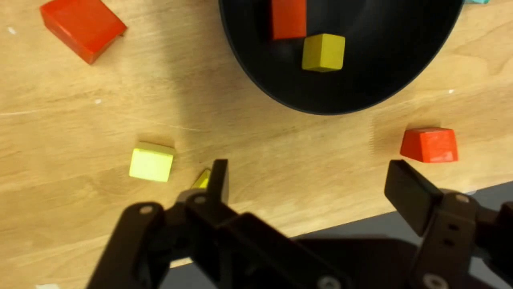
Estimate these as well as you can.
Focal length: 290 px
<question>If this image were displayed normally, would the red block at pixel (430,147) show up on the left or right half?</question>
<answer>Right.</answer>
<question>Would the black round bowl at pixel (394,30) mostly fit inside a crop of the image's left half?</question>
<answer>No.</answer>
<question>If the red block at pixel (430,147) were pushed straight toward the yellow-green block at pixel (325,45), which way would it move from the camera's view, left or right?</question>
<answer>Left.</answer>
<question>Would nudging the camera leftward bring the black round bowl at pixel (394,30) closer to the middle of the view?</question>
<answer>No.</answer>
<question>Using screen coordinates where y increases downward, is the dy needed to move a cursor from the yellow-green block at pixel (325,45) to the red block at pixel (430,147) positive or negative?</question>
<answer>Positive.</answer>
